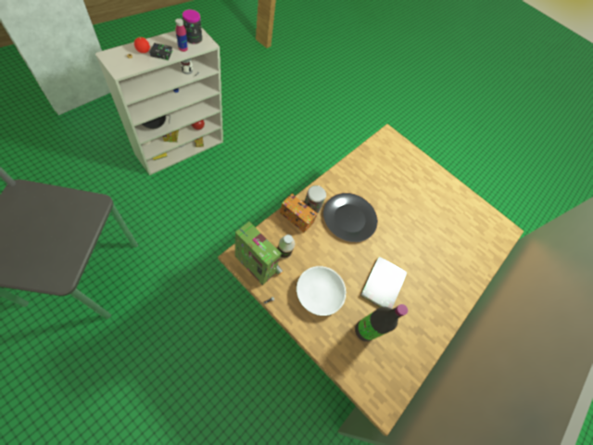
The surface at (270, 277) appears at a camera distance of 1.2 m.
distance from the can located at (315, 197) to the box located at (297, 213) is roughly 0.1 m
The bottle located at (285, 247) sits 1.2 m from the camera.
